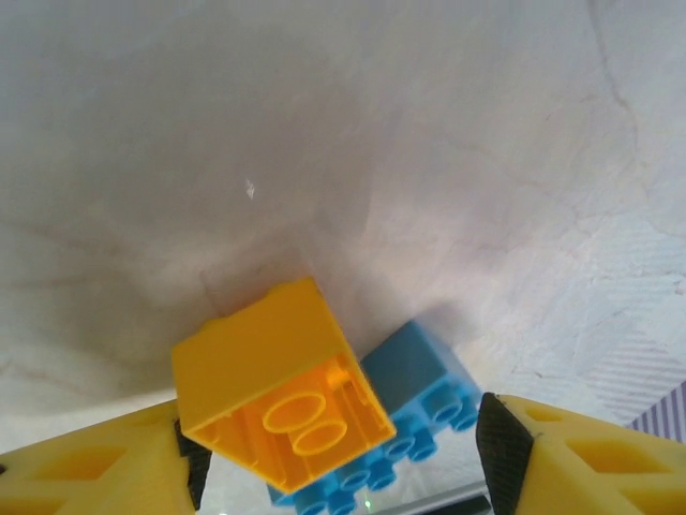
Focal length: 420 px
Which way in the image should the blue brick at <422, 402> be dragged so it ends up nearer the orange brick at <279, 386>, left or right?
left

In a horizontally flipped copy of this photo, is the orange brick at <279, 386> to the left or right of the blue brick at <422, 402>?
right

